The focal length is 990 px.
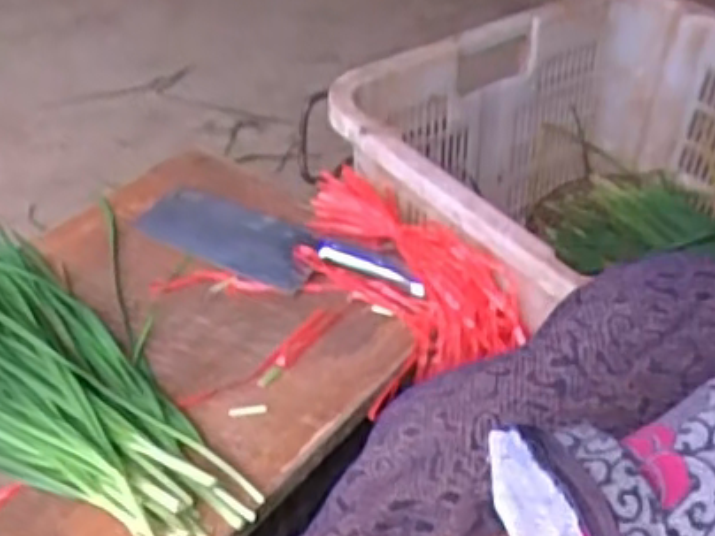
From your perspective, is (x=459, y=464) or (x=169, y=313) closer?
(x=459, y=464)

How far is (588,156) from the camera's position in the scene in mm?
1257

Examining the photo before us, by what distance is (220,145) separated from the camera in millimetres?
1659

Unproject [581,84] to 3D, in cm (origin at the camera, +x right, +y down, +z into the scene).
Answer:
(28.0, -23.1, 123.0)

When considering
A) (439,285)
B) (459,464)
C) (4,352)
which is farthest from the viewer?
(439,285)

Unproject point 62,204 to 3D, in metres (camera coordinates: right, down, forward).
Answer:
(-0.436, -0.094, 1.487)

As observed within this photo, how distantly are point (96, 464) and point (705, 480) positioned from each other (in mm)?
442

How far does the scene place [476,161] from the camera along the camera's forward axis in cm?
119.3

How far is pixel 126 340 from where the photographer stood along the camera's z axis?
2.611 ft

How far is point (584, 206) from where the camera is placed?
125.8cm

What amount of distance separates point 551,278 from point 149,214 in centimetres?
38.9

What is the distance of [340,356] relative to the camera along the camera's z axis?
0.792 meters

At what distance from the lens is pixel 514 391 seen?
45.0 cm

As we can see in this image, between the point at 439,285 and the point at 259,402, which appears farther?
the point at 439,285

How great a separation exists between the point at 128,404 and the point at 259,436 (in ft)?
0.316

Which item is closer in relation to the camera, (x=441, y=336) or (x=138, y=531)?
(x=138, y=531)

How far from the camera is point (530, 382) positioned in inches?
17.79

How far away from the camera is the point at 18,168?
154.4 cm

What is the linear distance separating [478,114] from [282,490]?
59.0 centimetres

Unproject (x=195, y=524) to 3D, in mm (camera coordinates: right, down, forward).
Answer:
(-106, 169, 655)

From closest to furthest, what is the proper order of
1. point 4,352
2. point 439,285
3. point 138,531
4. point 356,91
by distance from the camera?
point 138,531
point 4,352
point 439,285
point 356,91

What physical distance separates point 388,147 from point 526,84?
14.76 inches

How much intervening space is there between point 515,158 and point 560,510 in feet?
3.081
